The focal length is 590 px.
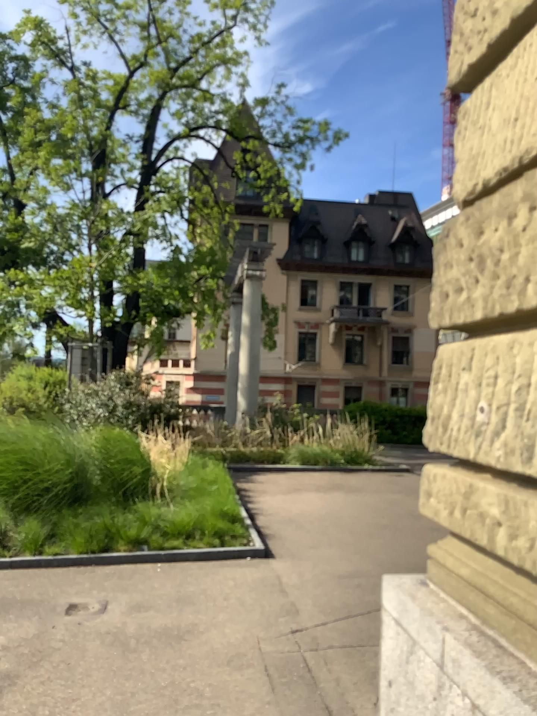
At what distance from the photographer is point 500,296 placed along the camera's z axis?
2.01 metres

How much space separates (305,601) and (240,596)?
48 cm

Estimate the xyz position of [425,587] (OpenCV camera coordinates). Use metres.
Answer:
(0.62, 0.93, 2.33)

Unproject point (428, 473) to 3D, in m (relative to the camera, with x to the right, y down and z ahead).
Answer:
(0.63, 0.48, 2.31)

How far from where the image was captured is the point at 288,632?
3.65 meters

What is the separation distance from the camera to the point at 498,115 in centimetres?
210

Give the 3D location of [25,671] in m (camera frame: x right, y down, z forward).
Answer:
(-1.29, 1.71, 3.16)

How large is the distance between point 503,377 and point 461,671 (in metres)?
0.93

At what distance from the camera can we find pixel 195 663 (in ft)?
10.8

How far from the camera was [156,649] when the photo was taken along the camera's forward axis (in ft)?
11.3

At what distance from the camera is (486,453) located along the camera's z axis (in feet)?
6.56

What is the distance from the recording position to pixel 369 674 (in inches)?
122

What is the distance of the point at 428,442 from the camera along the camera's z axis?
7.84ft

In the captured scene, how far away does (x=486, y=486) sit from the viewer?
198 cm

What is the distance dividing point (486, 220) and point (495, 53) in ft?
2.08
